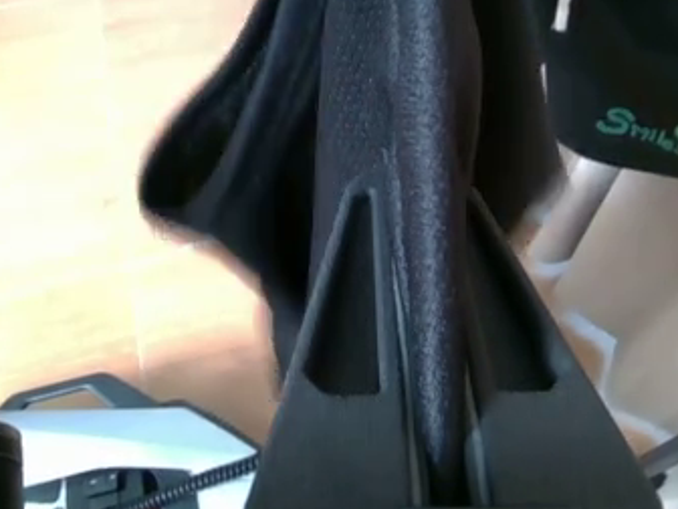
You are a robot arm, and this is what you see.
Estimate how far from the lens the surface at (650, 97) is. Approximately 0.558 metres
How far away from the viewer does the surface at (612, 322) sit? Approximately 1.099 metres
The surface at (19, 166) or the surface at (9, 487), farther from camera? The surface at (19, 166)
From this vantage point, how far off is the surface at (37, 338)? Approximately 1.190 metres
Camera distance of the surface at (224, 392)? Approximately 1.149 metres
